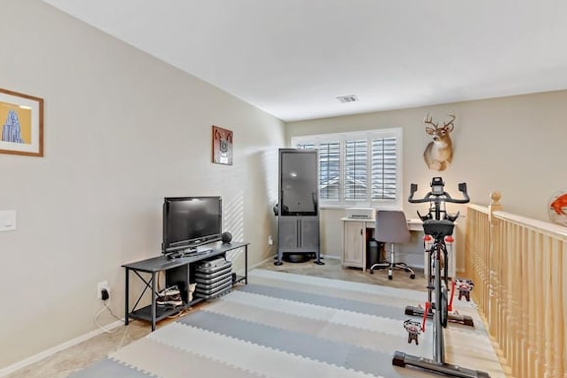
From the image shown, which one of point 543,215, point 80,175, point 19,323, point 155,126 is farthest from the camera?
point 543,215

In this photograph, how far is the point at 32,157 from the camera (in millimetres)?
2040

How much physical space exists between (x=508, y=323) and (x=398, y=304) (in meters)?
1.16

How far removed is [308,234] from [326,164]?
1349mm

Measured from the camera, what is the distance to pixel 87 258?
7.67ft

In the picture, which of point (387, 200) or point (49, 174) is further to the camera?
point (387, 200)

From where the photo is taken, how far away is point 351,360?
198 centimetres

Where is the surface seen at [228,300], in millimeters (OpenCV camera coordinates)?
(-584, 1195, 3074)

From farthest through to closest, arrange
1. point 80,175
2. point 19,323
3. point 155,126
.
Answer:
point 155,126 > point 80,175 > point 19,323

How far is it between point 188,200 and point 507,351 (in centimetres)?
289

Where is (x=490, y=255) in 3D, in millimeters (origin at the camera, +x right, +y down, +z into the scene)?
(1730, 557, 2361)

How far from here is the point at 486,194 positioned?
160 inches

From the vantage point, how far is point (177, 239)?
9.32 ft

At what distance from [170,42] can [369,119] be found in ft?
11.0

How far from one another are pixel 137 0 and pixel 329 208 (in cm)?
398

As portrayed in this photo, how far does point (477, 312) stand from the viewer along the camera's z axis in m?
2.79

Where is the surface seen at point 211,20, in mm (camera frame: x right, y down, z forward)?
(-555, -1309, 2275)

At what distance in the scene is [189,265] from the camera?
9.96ft

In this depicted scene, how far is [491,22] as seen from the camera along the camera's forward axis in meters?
2.21

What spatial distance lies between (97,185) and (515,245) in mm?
3106

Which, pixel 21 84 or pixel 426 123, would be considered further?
pixel 426 123

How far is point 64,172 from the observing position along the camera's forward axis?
2.22 meters

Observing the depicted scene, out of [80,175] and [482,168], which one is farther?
[482,168]
